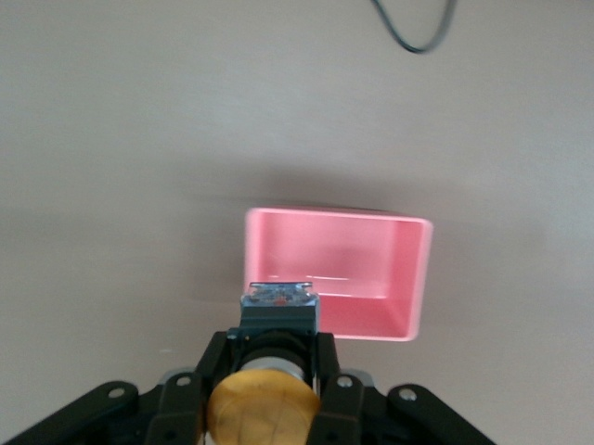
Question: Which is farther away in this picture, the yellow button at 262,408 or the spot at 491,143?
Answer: The spot at 491,143.

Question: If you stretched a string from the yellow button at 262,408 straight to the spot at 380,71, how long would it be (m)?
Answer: 0.304 m.

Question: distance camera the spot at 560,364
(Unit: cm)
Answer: 38.9 cm.

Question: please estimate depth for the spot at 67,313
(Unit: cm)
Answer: 37.5 cm.

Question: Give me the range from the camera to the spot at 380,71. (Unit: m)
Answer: 0.327 m.

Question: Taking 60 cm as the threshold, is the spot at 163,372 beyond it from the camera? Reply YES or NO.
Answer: NO.

